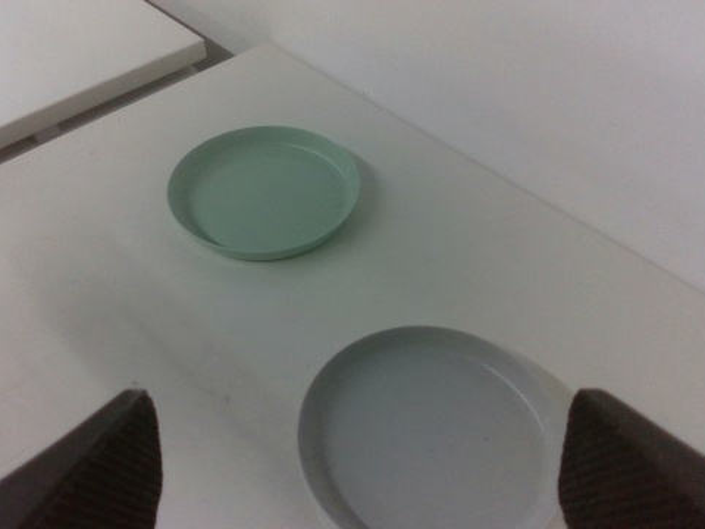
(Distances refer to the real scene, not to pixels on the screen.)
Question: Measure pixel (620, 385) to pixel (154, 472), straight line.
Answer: About 48.7cm

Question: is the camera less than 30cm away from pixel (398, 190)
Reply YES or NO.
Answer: NO

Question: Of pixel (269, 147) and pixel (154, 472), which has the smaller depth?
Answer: Pixel (154, 472)

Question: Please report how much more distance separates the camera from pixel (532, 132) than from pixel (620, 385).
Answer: About 9.8cm

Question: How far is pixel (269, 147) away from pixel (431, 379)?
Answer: About 33.0cm

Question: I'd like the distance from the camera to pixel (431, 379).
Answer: About 52.0cm

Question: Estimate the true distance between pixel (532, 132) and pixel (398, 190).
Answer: About 13.9cm

